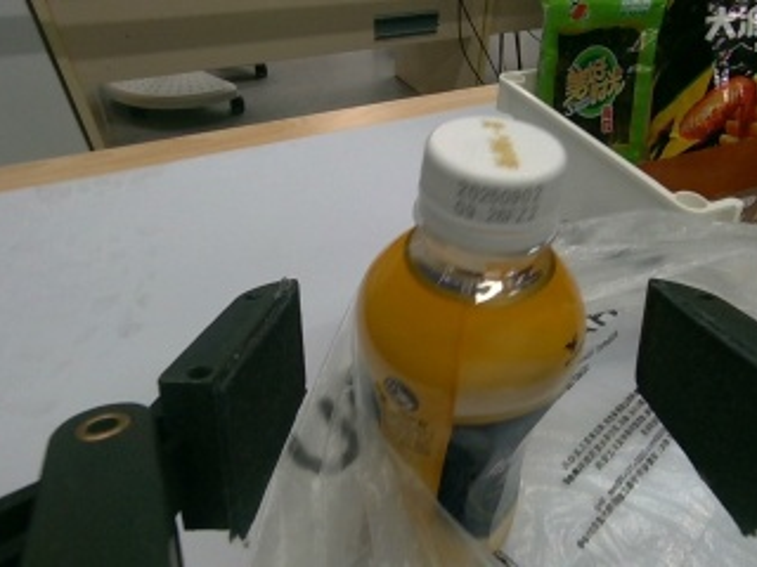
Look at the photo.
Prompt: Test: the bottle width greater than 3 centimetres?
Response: yes

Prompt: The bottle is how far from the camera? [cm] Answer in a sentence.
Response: That's 11.3 centimetres.

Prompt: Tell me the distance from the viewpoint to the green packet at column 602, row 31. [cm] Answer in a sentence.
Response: It's roughly 37.0 centimetres from the lens.

